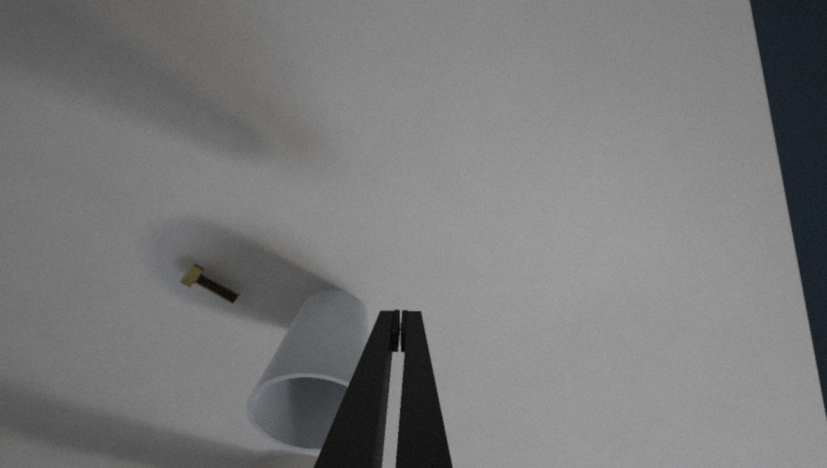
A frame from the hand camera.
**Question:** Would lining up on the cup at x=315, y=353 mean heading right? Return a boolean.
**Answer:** false

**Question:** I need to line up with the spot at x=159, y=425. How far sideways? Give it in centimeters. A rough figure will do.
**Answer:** left by 22 centimeters

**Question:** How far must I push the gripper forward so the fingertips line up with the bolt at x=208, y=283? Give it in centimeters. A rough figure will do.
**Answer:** 6 centimeters

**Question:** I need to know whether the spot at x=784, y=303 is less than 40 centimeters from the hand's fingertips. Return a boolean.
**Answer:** true

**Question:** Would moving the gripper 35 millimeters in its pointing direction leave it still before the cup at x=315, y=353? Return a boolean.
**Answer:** false

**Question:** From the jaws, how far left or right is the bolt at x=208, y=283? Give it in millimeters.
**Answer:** left by 127 millimeters

